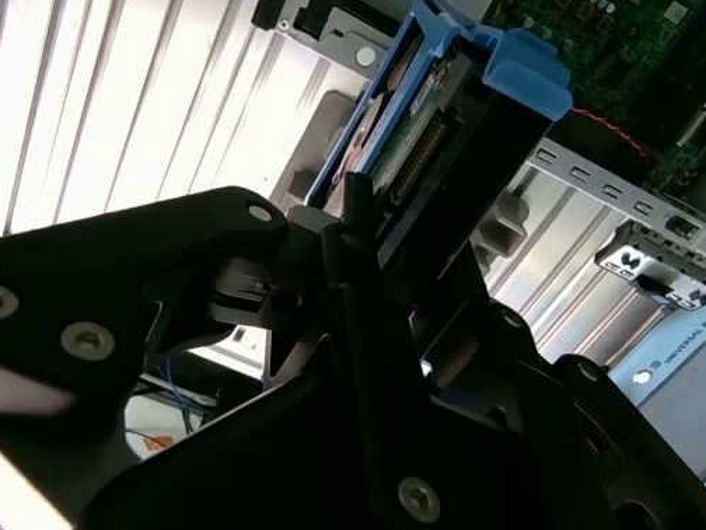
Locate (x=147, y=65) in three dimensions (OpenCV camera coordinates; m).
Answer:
(-0.164, -0.160, 0.445)

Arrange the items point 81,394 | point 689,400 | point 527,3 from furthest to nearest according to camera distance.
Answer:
point 689,400 → point 527,3 → point 81,394

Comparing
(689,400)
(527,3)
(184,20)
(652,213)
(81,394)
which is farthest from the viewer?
(689,400)

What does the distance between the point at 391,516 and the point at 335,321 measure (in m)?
0.038

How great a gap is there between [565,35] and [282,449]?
1.374ft

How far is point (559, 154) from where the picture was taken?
11.48 inches

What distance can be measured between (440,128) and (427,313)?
0.045 metres

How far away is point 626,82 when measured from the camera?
420 mm

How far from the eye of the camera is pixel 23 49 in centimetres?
44.2

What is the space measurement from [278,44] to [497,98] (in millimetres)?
355

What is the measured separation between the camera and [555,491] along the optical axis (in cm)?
7.6

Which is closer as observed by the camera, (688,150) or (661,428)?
(688,150)

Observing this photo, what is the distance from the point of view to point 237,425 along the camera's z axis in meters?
0.072

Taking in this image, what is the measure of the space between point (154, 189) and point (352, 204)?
15.97 inches

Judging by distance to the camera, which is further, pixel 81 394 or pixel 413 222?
pixel 413 222

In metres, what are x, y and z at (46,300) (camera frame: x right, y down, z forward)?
(-0.040, 0.005, 0.073)

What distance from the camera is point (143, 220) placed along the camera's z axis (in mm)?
95

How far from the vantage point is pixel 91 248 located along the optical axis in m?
0.085

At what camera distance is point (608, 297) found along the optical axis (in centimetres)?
53.8

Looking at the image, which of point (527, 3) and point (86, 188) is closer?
point (527, 3)

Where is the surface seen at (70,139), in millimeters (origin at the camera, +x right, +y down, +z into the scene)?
(-243, -108, 479)

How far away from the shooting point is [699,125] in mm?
428

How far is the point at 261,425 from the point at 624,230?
1.150ft
